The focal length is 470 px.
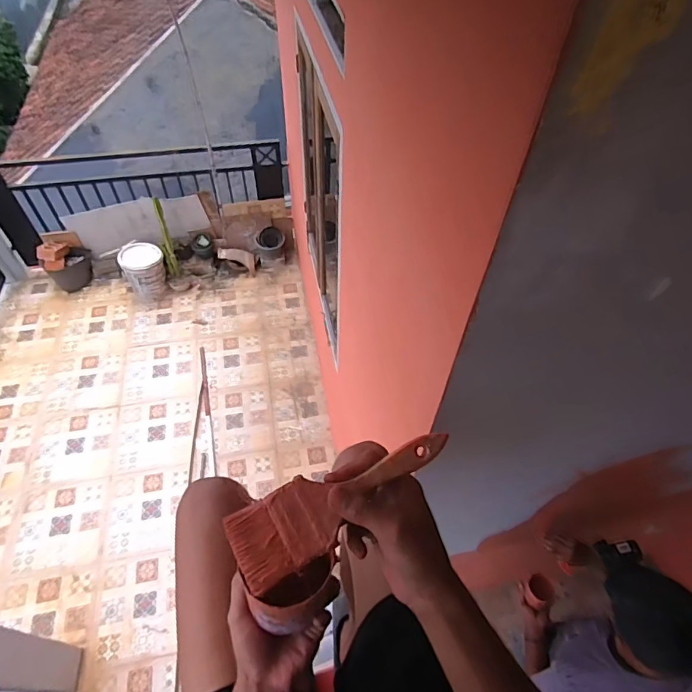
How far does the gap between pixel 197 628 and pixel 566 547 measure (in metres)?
1.358

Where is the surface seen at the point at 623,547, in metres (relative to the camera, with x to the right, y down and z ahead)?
(0.693, 0.502, 1.164)

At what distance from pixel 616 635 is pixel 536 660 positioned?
495 mm

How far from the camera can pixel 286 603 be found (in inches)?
15.26

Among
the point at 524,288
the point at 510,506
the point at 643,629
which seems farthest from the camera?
the point at 510,506

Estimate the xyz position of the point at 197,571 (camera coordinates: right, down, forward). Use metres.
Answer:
(-0.184, 0.280, 0.580)

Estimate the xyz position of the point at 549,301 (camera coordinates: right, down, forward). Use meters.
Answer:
(0.568, -0.124, 1.307)

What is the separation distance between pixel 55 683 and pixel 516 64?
9.431 ft

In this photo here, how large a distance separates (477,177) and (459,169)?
0.057 metres

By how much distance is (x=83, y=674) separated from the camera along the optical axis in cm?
219.0

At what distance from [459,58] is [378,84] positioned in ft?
0.875

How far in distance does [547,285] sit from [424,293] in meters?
0.338

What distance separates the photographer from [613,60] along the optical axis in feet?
1.293

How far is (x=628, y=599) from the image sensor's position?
1.085 metres

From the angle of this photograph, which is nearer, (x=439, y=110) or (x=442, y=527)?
(x=439, y=110)

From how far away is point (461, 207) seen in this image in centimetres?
116.8

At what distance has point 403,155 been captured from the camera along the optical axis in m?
1.280

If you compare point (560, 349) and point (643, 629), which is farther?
point (560, 349)

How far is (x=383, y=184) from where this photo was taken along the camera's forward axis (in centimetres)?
136.4

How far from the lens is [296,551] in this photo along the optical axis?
1.254 feet

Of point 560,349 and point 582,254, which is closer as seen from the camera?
point 582,254

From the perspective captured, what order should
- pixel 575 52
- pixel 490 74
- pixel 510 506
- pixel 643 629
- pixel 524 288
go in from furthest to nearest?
pixel 510 506 > pixel 524 288 > pixel 643 629 > pixel 490 74 > pixel 575 52

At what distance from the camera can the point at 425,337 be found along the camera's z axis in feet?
4.697
